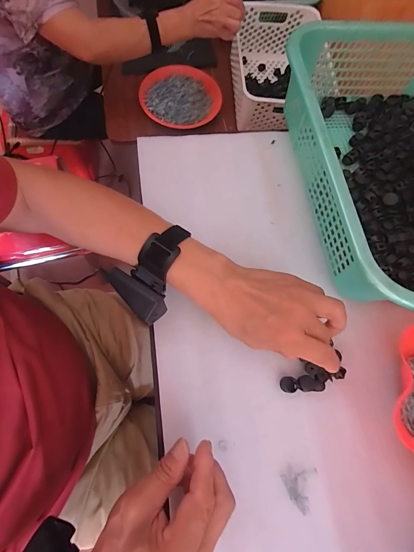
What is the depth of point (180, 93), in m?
0.72
